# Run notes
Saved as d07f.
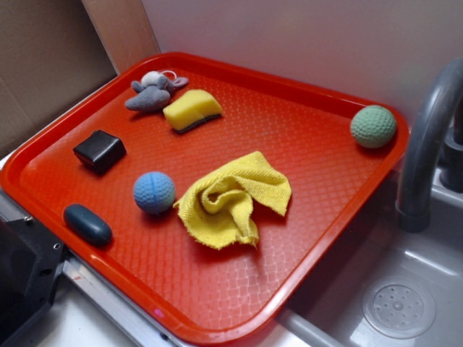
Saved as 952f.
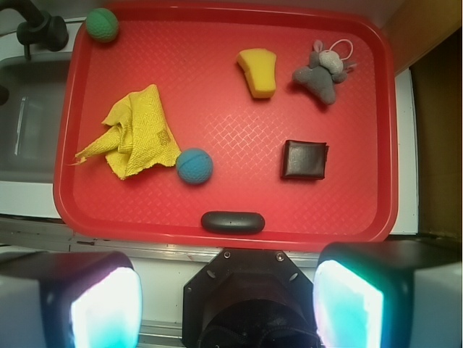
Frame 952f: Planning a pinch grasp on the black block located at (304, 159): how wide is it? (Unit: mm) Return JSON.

{"result_mm": 47}

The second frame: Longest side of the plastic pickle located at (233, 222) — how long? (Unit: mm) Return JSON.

{"result_mm": 70}

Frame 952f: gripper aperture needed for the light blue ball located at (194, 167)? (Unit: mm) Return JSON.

{"result_mm": 39}

